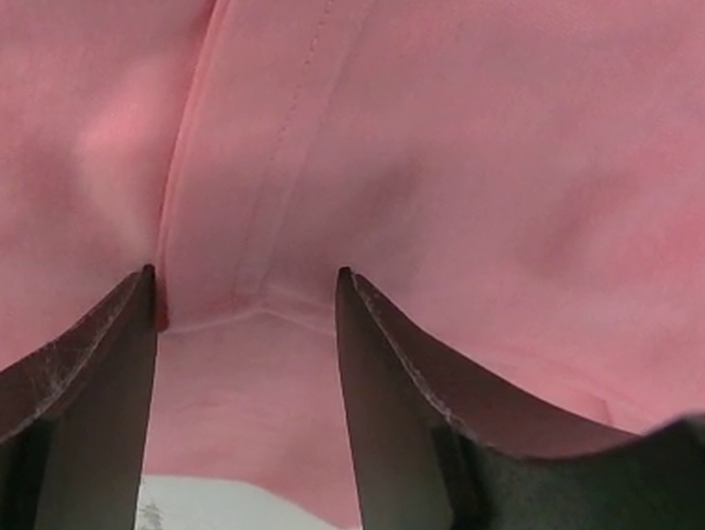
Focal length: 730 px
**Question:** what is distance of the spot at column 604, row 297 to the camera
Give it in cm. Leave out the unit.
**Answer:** 17.4

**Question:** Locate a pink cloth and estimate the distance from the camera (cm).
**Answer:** column 443, row 26, 12.6 cm

